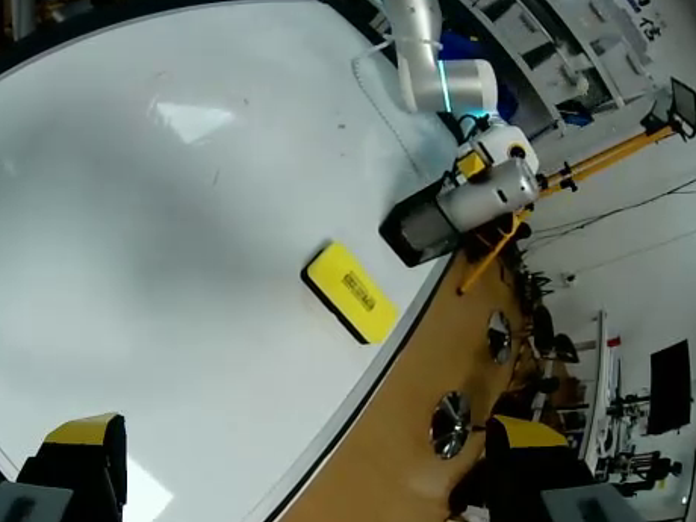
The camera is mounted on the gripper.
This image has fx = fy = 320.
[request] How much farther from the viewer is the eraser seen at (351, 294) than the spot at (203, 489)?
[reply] The eraser seen at (351, 294) is farther from the camera than the spot at (203, 489) by 121 millimeters.
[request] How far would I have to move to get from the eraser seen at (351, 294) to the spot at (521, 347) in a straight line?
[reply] The Euclidean distance from the eraser seen at (351, 294) to the spot at (521, 347) measures 2436 millimeters.
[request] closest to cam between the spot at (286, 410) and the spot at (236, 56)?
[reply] From the camera's viewpoint, the closer of the spot at (286, 410) and the spot at (236, 56) is the spot at (286, 410).
